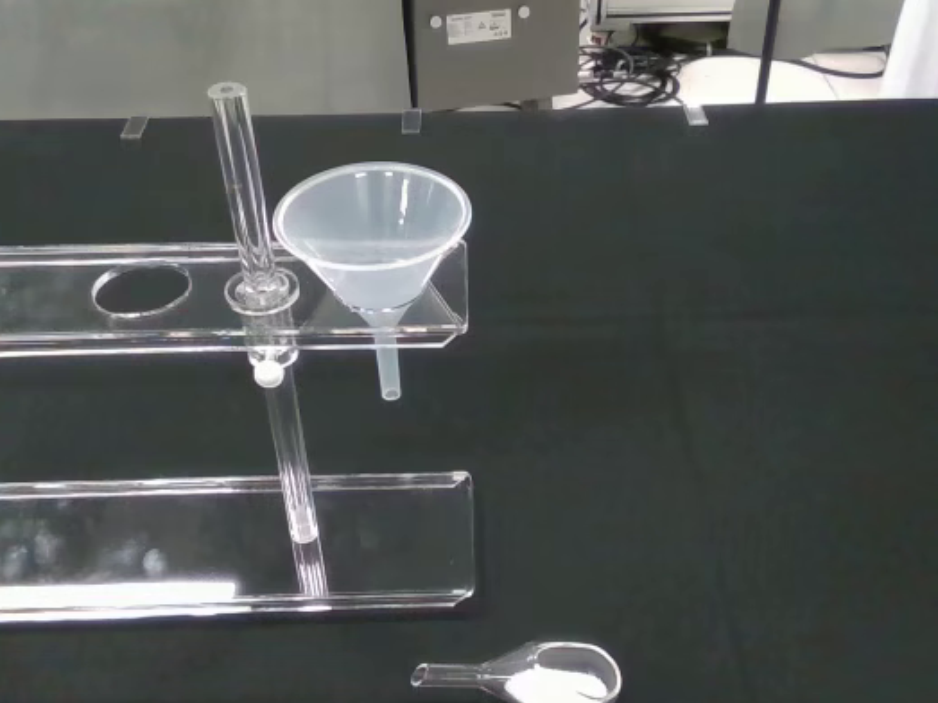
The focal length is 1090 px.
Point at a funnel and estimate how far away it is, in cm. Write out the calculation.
Location: (373, 226)
Edge pixels: (337, 298), (470, 210)
Size in the image = √((470 − 337)² + (298 − 210)²) = 159 px
Real size ≈ 7.3 cm
Distance = focal length × real size / size in the image = 1090 × 7.3 / 159 = 50.0 cm
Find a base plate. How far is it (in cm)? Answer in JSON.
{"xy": [146, 546], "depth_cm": 64.2}
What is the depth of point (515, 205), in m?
0.925
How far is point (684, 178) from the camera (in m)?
0.958
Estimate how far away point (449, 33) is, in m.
1.774
